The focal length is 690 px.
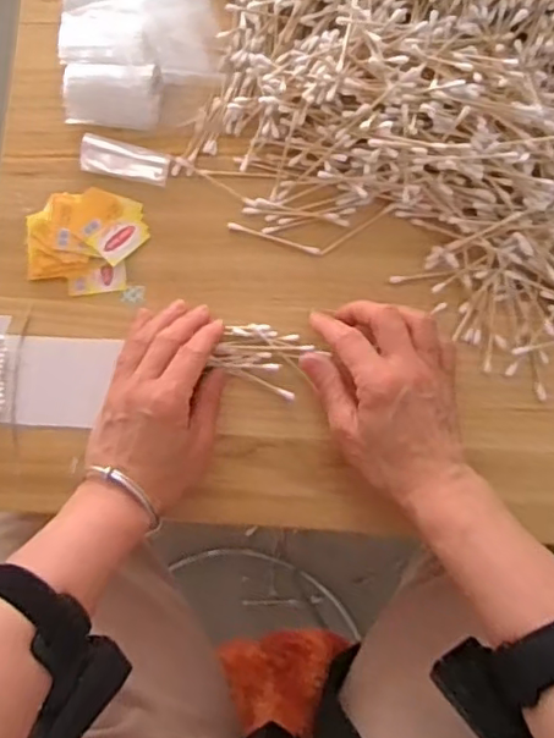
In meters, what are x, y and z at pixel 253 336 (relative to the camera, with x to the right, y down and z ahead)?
(-0.017, -0.024, 0.477)

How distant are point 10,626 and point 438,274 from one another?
341 mm

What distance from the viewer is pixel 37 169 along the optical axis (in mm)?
481

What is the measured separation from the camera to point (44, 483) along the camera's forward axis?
466 mm

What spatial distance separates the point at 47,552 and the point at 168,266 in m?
0.207

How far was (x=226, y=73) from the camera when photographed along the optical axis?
0.500 metres

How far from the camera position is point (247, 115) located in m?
0.488

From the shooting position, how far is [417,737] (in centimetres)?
46.1

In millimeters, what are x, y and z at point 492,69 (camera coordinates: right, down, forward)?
(145, -205, 466)

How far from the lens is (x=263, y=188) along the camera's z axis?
48.7 centimetres

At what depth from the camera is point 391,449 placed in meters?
0.426

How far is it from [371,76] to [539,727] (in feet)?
1.270

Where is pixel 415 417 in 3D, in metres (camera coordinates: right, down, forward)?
(0.078, 0.025, 0.427)

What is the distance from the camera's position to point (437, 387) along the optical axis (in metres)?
0.441

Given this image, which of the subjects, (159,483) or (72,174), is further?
(72,174)

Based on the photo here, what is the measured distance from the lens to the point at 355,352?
433mm

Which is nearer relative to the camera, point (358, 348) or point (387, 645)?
point (358, 348)

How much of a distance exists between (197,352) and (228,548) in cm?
52.2

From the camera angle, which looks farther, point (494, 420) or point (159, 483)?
point (494, 420)

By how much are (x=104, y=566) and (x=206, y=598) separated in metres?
0.530

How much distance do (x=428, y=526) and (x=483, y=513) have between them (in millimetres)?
30
